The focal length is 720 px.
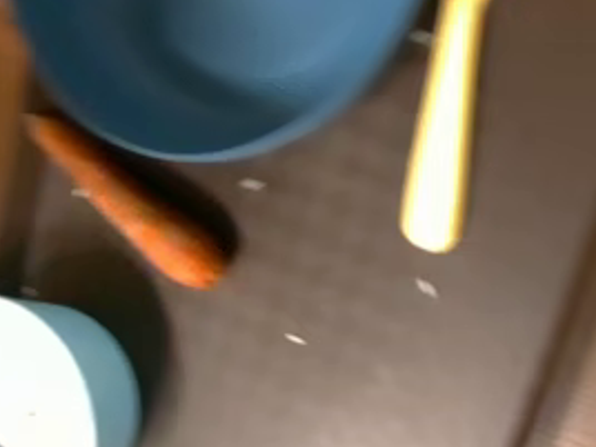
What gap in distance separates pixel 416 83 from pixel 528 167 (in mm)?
62

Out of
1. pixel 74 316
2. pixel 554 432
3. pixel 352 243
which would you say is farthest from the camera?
pixel 74 316

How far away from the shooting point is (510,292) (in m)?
0.297

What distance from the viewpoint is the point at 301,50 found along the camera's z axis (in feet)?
1.118

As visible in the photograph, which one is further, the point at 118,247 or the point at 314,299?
the point at 118,247

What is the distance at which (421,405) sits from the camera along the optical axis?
317mm

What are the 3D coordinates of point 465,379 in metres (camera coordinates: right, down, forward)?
(0.073, 0.068, 0.307)

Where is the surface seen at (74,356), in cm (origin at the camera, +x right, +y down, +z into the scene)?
(-9.7, 6.1, 34.9)

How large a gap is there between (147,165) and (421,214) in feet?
0.477

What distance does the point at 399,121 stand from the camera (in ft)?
1.050

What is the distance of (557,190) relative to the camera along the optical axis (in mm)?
288

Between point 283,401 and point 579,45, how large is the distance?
0.210 m

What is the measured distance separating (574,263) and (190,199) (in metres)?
0.187

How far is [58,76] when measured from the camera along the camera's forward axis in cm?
34.8

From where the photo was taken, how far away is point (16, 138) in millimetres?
426

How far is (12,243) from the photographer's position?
424mm

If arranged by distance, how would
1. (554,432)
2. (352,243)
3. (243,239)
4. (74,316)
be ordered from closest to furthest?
(554,432) → (352,243) → (243,239) → (74,316)

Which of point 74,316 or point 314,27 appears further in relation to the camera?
point 74,316

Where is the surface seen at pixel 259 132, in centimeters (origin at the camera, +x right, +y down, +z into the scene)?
(-1.4, -3.8, 31.6)

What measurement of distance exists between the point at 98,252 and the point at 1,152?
0.084 m

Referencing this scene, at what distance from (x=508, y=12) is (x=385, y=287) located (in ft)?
0.426

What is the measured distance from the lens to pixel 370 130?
1.071ft

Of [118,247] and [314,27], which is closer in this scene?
[314,27]
